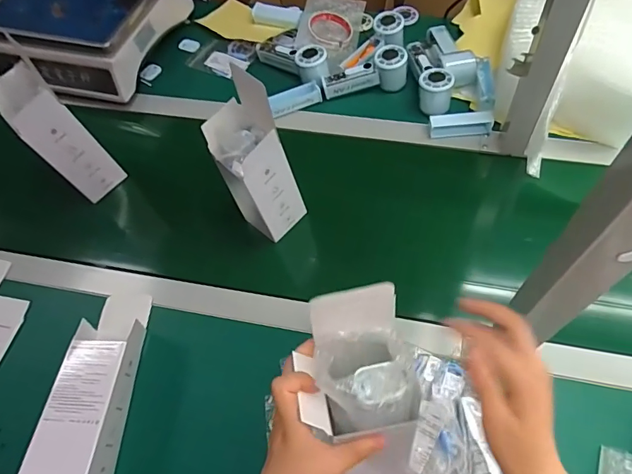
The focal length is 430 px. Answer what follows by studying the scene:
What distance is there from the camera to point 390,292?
1.102 feet

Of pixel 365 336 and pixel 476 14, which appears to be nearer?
pixel 365 336

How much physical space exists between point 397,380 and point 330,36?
70.3 cm

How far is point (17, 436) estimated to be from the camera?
0.581m

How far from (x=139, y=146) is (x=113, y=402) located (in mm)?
537

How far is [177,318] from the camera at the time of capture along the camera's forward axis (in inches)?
24.52

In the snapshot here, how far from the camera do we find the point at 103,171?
2.361 feet

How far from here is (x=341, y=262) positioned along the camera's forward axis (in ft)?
2.909

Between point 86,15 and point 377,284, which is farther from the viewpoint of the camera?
point 86,15

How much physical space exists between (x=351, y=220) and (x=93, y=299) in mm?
457

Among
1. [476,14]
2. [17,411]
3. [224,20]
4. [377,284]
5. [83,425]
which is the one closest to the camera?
[377,284]

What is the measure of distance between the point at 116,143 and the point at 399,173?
1.764 ft

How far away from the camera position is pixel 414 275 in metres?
0.926

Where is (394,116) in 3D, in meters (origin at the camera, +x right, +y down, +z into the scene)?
(0.150, -0.227, 0.804)

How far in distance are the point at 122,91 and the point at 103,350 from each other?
1.567 ft

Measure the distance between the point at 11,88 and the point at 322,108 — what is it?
1.454 ft

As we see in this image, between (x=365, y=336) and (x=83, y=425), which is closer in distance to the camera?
(x=365, y=336)

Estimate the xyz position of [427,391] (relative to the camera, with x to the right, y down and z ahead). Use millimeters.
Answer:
(133, 183, 502)

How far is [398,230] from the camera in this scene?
0.874 meters

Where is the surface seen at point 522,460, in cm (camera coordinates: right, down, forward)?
(13.9, 15.0, 27.8)

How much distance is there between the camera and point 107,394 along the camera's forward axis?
511 mm

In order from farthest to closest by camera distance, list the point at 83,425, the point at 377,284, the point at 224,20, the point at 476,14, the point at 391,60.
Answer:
the point at 224,20
the point at 476,14
the point at 391,60
the point at 83,425
the point at 377,284

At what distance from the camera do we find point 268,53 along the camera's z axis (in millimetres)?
811
